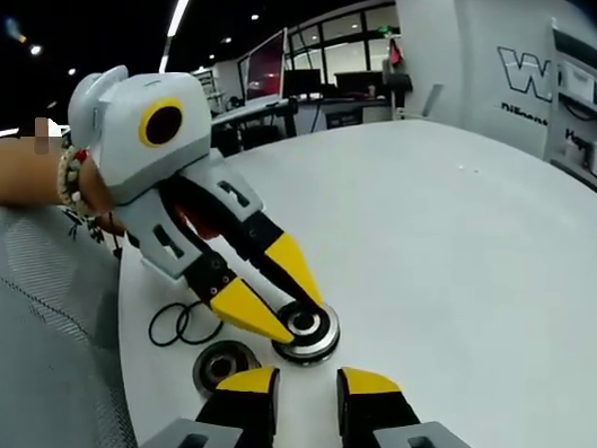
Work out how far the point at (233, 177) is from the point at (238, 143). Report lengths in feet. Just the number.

11.1

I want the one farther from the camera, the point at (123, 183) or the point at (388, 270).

point at (388, 270)

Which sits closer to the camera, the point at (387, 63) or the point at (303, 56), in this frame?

point at (387, 63)

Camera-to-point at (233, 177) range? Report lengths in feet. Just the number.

0.5

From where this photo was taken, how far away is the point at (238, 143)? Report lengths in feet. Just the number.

10.6

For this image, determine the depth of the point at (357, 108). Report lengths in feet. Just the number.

6.7

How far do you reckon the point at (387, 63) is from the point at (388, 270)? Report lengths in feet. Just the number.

8.4

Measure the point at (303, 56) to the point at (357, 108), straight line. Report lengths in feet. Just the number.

8.3

